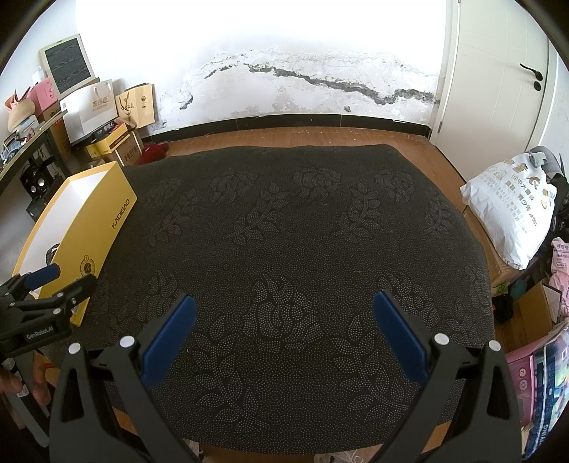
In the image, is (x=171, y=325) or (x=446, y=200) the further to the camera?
(x=446, y=200)

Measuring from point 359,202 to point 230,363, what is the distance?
31.6 cm

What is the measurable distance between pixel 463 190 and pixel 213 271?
2.926 feet

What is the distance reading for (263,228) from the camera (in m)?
0.336

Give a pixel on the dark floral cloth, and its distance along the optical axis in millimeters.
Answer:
(285, 221), 343 millimeters

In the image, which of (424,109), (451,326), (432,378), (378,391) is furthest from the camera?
(424,109)

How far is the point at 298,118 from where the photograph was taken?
4.830 ft

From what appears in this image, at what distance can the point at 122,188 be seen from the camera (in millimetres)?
347

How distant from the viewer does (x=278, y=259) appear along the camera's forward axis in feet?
0.984

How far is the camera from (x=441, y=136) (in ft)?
4.166

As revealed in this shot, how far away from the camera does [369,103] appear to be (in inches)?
53.05

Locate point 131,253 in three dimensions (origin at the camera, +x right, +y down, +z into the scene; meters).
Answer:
(-0.273, 0.034, 0.315)

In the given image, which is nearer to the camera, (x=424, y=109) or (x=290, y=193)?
(x=290, y=193)

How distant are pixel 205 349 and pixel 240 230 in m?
0.184

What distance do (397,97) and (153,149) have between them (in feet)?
6.238

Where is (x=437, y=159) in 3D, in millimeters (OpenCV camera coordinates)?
(1132, -555, 1269)

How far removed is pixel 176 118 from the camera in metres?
1.420

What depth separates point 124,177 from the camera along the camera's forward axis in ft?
1.150
